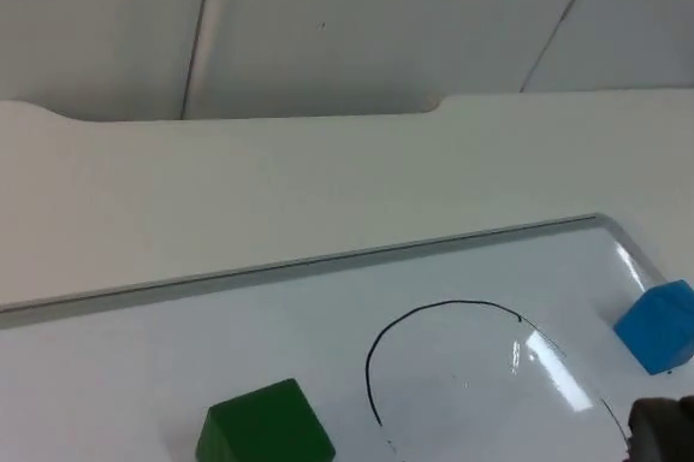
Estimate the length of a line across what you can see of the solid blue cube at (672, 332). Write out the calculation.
Actual span ~ 6.0 cm
Edge pixels: (641, 297), (692, 355)
Apparent span = sqrt((692 - 641)**2 + (355 - 297)**2) = 77 px
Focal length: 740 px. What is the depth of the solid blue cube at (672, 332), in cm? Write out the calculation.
Distance = focal length * actual span / apparent span = 740 * 6.0 / 77 = 57.7 cm
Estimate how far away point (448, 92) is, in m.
0.814
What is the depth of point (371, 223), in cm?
60.4
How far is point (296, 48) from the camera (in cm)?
66.3
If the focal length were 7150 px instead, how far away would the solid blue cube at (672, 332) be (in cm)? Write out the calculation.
Distance = focal length * actual span / apparent span = 7150 * 6.0 / 77 = 557.1 cm
